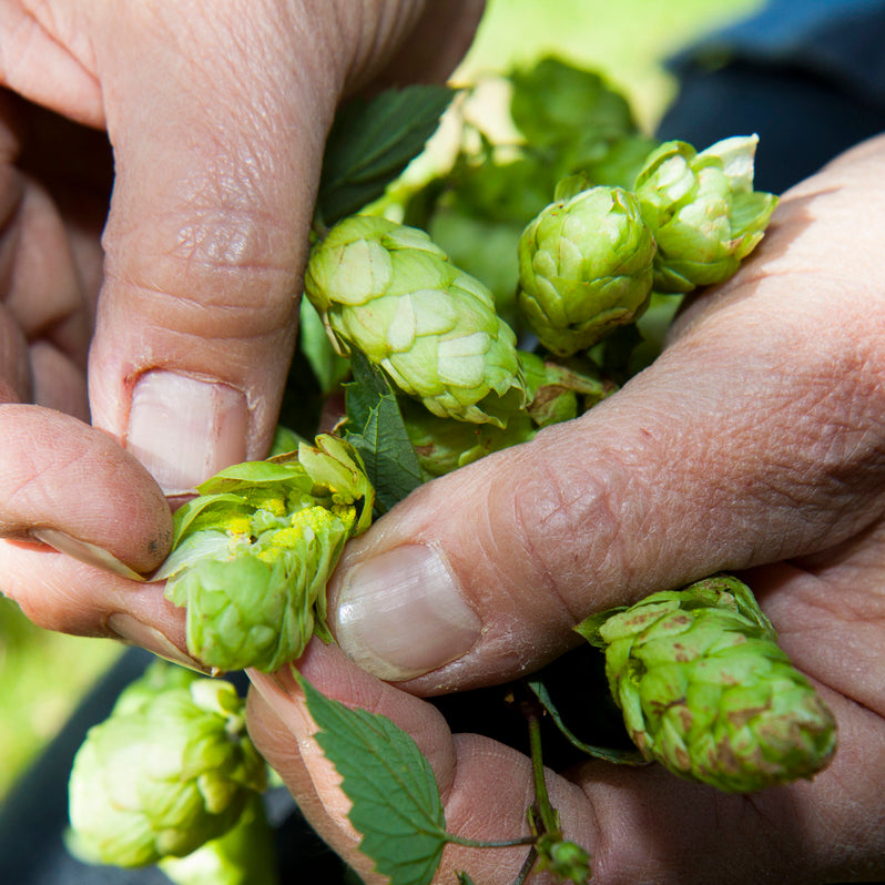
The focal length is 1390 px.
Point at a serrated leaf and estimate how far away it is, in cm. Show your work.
Location: (379, 435)
Edge pixels: (355, 352), (399, 500)
Size in the image = sqrt((399 - 355)**2 + (500 - 352)**2) = 154 px
Real size ~ 2.2 cm
Distance from the camera = focal length * real size / size in the image = 1390 * 2.2 / 154 = 19.9 cm
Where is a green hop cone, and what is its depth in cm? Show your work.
Location: (712, 688)
Edge pixels: (608, 611), (819, 771)
Size in the image = sqrt((819 - 608)**2 + (771 - 611)**2) = 265 px
Real size ~ 3.1 cm
Distance from the camera = focal length * real size / size in the image = 1390 * 3.1 / 265 = 16.3 cm
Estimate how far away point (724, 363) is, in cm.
19.6
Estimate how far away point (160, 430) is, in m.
0.215
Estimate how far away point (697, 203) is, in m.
0.199
